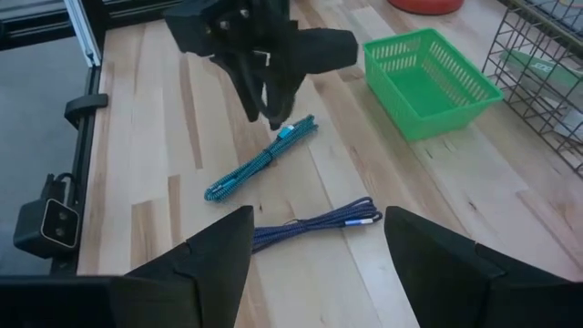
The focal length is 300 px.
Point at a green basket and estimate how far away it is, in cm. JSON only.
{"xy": [434, 91], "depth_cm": 41.9}
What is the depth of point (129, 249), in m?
0.312
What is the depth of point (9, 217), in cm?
34.1
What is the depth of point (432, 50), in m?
0.418
